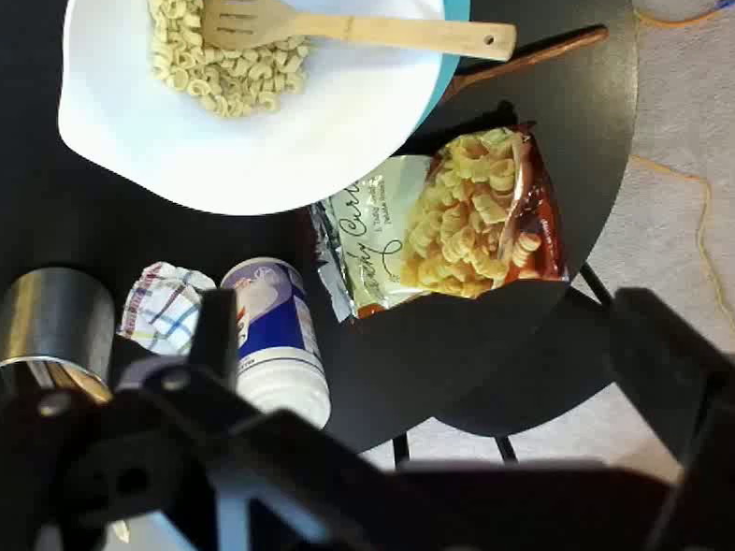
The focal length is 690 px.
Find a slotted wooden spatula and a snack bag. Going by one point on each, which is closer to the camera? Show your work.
Slotted wooden spatula: at (252, 19), depth ≈ 61.9 cm
Snack bag: at (439, 226), depth ≈ 78.1 cm
Depths: 61.9 < 78.1
Answer: slotted wooden spatula
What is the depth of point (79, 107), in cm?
53.7
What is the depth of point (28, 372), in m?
0.773
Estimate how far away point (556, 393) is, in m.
1.221
